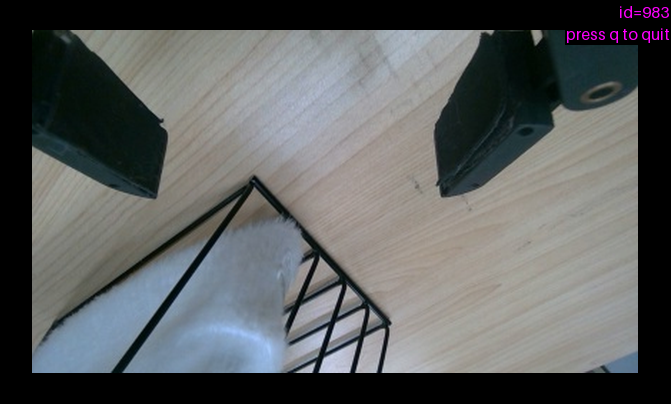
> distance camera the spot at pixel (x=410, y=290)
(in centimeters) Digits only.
23.6
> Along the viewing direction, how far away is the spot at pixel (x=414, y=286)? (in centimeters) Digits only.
23.4
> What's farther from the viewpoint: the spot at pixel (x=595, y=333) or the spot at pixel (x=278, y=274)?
spot at pixel (x=595, y=333)
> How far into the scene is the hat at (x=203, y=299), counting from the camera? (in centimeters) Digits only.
14.4
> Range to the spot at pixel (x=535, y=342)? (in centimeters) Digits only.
28.2
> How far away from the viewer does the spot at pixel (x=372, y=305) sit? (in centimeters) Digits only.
23.7
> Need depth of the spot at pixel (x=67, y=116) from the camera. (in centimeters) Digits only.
6.5
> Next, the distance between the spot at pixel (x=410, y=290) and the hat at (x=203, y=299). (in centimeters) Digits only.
15.2
